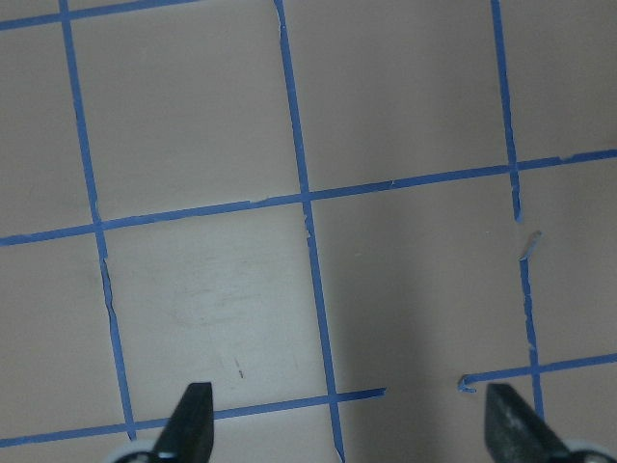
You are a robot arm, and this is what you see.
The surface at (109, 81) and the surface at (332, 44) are 25.4 centimeters apart.
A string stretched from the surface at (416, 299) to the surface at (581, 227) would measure 20.9 centimeters.
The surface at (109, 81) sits 50.2 centimeters from the camera.
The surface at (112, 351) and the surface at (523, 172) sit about 51.9 centimeters from each other.
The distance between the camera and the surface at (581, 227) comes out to 51.9 centimeters.
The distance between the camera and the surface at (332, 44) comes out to 50.3 centimeters.
